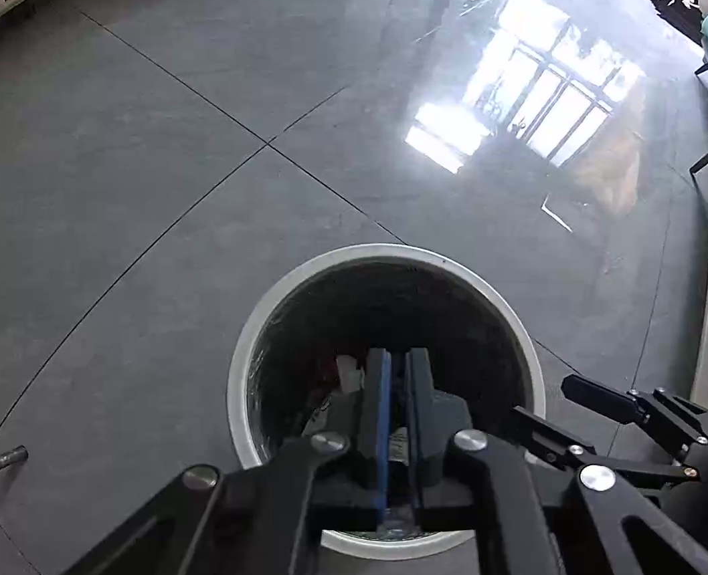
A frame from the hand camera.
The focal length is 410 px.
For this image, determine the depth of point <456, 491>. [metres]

It's roughly 0.071 metres from the lens.

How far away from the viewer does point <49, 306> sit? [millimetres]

504 millimetres or so.

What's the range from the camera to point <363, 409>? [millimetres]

It's roughly 96 millimetres from the lens.

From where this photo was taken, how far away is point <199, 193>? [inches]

About 24.4 inches.

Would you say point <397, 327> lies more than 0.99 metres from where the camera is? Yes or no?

No.

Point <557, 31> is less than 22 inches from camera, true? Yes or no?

No.

